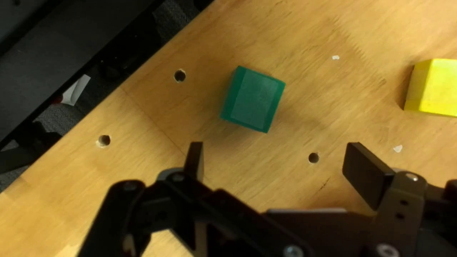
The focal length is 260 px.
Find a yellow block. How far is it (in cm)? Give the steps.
Position in the image: (435, 87)
Edge pixels: (430, 113), (435, 58)
Size in pixels = sqrt((435 - 430)^2 + (113 - 58)^2) = 55 px
True size: about 4.1 cm
Distance = focal length * true size / size in pixels = 260 * 4.1 / 55 = 19.4 cm
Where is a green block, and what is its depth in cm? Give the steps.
Position in the image: (253, 100)
Edge pixels: (242, 126), (261, 73)
Size in pixels = sqrt((261 - 242)^2 + (126 - 73)^2) = 56 px
True size: about 4.1 cm
Distance = focal length * true size / size in pixels = 260 * 4.1 / 56 = 19.0 cm
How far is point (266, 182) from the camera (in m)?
0.227
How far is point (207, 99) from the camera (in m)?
0.216
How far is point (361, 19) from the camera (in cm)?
21.7
